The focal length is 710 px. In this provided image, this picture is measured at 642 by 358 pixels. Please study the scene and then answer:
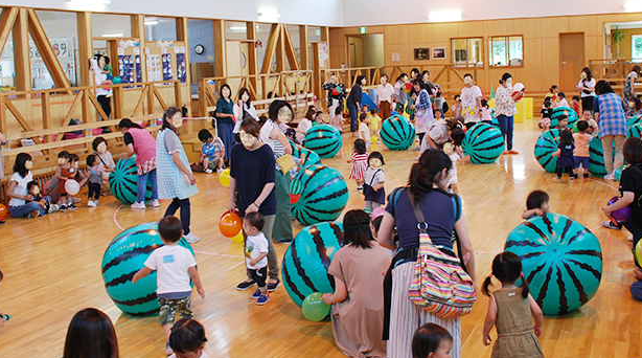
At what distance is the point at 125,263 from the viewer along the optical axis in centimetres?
598

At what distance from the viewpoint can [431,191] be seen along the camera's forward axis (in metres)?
4.11

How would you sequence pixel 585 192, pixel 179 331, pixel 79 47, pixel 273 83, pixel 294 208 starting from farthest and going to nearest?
pixel 273 83, pixel 79 47, pixel 585 192, pixel 294 208, pixel 179 331

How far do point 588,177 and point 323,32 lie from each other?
16.5 m

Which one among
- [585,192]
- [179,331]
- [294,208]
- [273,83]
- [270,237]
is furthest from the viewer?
[273,83]

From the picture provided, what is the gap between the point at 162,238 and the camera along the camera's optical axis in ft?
17.0

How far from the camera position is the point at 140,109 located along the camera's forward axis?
617 inches

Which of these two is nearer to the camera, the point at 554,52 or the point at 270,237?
the point at 270,237

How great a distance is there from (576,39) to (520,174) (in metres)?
14.5

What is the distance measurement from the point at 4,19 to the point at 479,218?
944 centimetres

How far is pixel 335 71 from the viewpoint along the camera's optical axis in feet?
83.6

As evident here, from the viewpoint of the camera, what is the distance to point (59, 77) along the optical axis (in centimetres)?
1403

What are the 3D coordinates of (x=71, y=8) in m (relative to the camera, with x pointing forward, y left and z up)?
(14.54, 5.12, 3.49)

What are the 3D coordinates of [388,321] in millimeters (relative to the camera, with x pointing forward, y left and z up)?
(4364, -411, -870)

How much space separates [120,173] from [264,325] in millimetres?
6183

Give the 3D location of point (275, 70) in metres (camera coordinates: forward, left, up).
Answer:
(23.22, 1.49, 3.53)

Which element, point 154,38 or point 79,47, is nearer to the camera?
point 79,47

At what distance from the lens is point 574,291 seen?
5.73 meters

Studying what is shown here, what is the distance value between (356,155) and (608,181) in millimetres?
4481

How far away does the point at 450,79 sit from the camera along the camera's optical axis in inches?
1051

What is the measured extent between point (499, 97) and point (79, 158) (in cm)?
811

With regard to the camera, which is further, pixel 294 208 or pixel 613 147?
pixel 613 147

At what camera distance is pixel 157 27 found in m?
23.3
